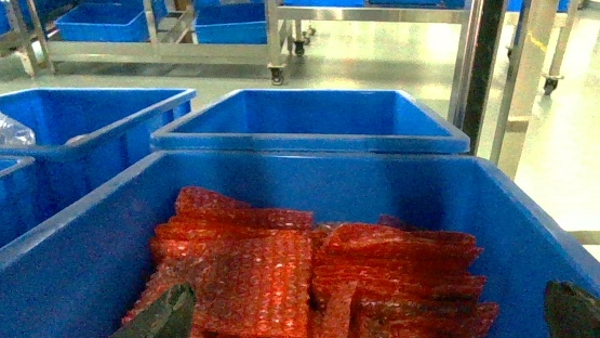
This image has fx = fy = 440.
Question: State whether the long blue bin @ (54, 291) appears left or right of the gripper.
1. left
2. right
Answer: 1

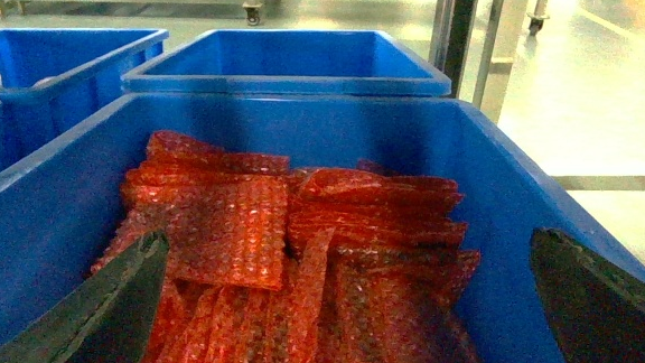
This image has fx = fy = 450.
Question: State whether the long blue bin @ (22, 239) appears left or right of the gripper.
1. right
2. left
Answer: 2

